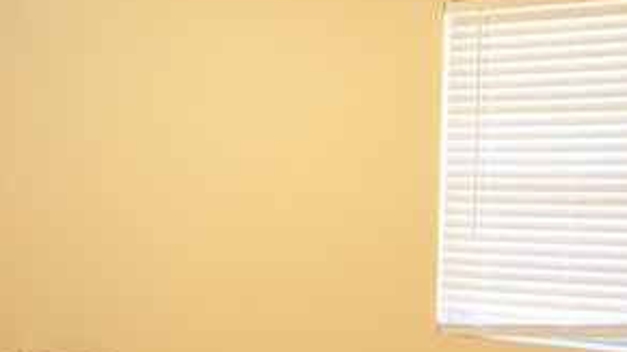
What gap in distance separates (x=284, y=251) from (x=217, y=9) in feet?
3.63

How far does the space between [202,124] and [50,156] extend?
34.1 inches

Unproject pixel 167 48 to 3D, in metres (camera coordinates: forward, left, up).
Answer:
(4.27, 0.66, 0.58)

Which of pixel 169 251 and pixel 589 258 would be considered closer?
pixel 589 258

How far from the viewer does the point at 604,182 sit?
11.7 ft

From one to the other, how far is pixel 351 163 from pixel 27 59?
5.90ft

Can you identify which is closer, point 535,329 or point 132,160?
point 535,329

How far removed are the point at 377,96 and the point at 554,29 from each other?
69cm

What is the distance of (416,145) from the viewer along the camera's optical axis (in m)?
3.81

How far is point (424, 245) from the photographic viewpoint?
3772 millimetres

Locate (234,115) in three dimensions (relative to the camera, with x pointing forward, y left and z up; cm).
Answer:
(413, 35, 26)

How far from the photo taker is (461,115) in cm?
377

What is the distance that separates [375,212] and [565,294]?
2.52 feet

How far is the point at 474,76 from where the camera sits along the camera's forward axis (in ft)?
12.3

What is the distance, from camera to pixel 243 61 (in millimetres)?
4120

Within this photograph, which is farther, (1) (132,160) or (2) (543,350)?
(1) (132,160)

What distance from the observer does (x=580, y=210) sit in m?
3.60

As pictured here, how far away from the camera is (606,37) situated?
3.58m

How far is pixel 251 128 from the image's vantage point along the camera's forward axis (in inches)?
161

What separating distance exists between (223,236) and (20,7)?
5.30 ft

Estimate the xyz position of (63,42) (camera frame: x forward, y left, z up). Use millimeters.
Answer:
(4507, 1211, 655)
